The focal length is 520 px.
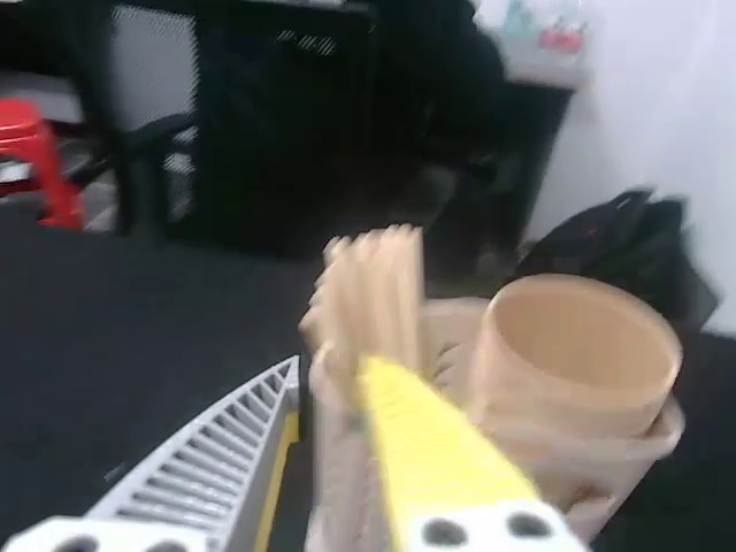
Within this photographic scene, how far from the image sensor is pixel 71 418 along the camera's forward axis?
360 millimetres

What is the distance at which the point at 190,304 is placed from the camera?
461 mm

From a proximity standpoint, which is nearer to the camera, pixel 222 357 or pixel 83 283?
pixel 222 357

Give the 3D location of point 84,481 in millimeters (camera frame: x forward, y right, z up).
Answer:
(328, -169, -132)

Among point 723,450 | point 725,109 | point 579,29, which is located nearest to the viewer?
point 723,450

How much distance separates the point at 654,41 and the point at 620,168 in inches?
17.48

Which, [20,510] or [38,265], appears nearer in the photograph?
[20,510]

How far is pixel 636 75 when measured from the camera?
186.6 centimetres

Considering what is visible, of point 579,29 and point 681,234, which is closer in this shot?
point 681,234

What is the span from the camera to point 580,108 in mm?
2038

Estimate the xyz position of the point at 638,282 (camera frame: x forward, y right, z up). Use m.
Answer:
(1.542, 0.834, -0.038)

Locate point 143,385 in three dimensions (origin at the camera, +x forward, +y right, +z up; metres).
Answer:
(0.389, -0.157, -0.086)

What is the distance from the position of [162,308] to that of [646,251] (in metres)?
1.497

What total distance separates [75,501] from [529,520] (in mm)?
327

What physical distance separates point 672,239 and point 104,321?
1558 mm

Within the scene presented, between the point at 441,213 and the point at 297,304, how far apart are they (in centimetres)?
42.2

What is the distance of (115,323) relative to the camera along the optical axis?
1.418ft

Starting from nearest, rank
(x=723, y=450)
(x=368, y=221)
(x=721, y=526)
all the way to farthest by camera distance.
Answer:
(x=721, y=526)
(x=723, y=450)
(x=368, y=221)

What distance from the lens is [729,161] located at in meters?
1.474

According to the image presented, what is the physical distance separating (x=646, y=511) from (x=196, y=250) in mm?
433

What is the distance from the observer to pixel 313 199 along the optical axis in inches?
29.27

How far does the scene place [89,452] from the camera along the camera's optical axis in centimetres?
34.3

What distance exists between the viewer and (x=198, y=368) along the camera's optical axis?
16.02 inches
